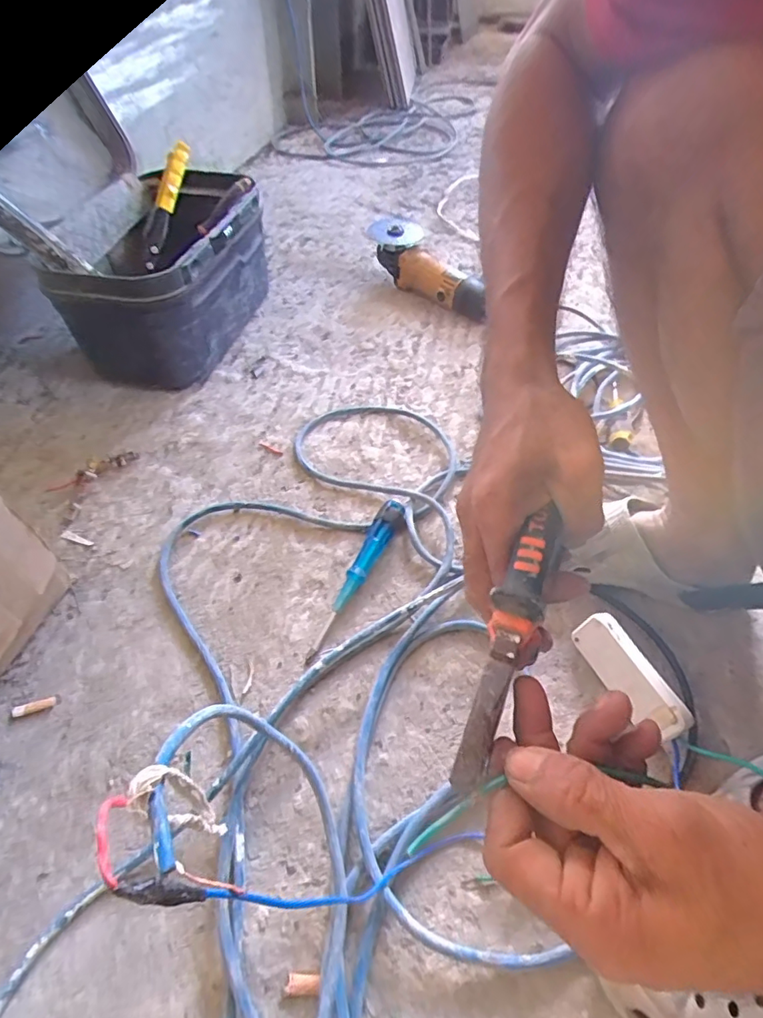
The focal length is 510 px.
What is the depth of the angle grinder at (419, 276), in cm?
88.0
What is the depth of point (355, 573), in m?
0.528
